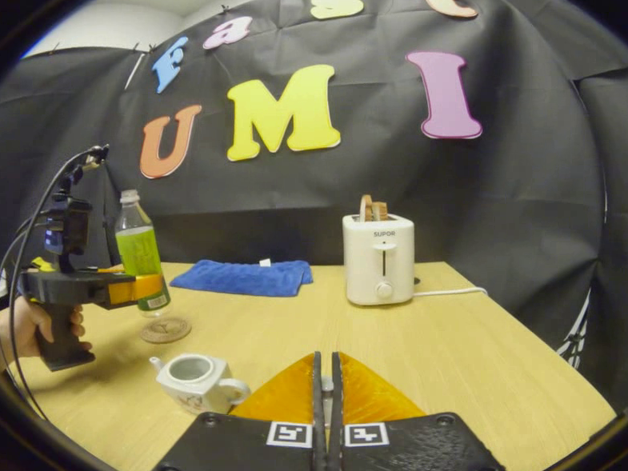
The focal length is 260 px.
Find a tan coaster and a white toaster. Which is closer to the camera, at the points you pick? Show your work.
Tan coaster: at (165, 330), depth ≈ 36.4 cm
White toaster: at (378, 241), depth ≈ 44.3 cm
Comparison: 36.4 < 44.3
Answer: tan coaster
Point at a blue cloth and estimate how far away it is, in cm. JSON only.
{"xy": [211, 277], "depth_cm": 62.8}
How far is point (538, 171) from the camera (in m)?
0.492
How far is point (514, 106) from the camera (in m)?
0.453
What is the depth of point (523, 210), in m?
0.546
